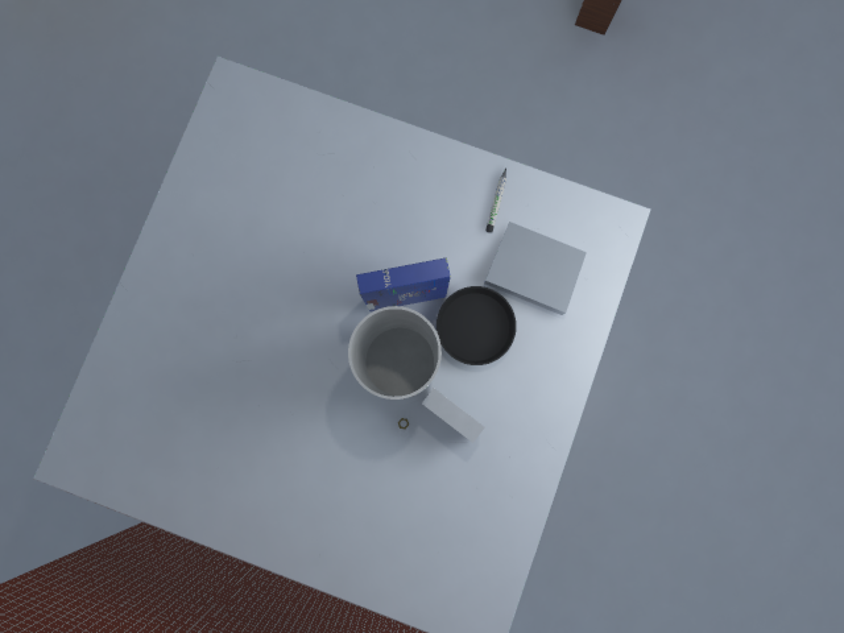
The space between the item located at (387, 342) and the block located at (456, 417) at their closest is 8mm.
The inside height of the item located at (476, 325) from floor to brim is 21mm.
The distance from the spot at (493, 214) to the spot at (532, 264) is 103mm.
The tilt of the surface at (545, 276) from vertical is 75°.
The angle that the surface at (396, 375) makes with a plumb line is 90°.
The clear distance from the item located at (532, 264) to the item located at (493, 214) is 19mm.
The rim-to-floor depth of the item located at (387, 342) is 201mm.
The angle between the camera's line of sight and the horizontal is 83°.
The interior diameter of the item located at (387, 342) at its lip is 114mm.
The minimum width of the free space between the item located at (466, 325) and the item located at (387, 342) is 11mm.
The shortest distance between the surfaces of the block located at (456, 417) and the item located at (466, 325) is 57mm.
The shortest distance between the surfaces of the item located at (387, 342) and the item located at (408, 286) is 28mm.
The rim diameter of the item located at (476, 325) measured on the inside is 120mm.
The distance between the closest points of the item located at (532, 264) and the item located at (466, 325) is 9mm.
